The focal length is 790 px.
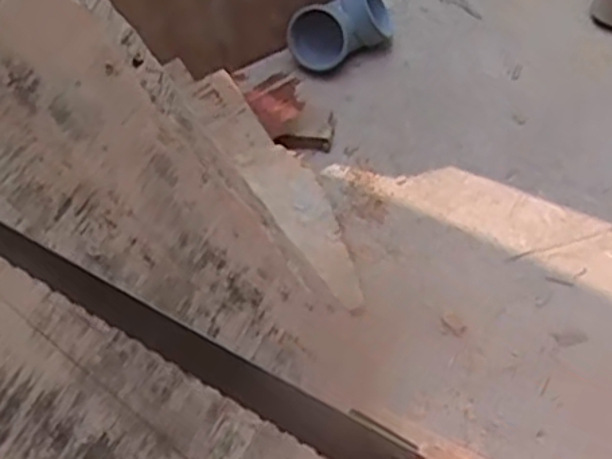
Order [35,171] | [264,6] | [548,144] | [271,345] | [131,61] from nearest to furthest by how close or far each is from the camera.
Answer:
1. [35,171]
2. [131,61]
3. [271,345]
4. [548,144]
5. [264,6]

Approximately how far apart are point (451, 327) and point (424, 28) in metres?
0.403

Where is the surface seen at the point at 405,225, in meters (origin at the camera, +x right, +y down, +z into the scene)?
(0.093, -0.004, 0.738)

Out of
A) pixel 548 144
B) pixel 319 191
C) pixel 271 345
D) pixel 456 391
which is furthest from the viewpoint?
pixel 548 144

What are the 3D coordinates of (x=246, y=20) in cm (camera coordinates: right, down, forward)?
(-6.3, -22.3, 85.8)

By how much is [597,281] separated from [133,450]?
17.36 inches

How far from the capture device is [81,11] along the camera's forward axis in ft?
1.281

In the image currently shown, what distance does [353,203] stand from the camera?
2.476 feet

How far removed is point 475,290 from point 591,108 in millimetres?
259

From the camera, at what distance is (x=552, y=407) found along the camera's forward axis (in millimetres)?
614

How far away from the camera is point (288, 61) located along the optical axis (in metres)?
0.878

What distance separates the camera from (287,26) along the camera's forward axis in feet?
2.838

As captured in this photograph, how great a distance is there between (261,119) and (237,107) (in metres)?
0.028

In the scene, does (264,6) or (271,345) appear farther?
(264,6)

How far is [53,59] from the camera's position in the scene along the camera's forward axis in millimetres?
381

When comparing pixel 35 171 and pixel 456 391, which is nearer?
pixel 35 171

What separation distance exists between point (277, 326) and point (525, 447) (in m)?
0.237

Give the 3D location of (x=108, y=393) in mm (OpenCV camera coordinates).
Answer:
(-102, 85, 412)

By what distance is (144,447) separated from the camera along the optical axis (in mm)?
431

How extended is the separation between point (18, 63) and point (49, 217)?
0.234 feet

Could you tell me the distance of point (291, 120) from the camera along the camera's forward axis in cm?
77.1

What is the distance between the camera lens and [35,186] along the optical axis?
0.377 m

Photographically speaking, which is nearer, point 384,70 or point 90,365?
point 90,365
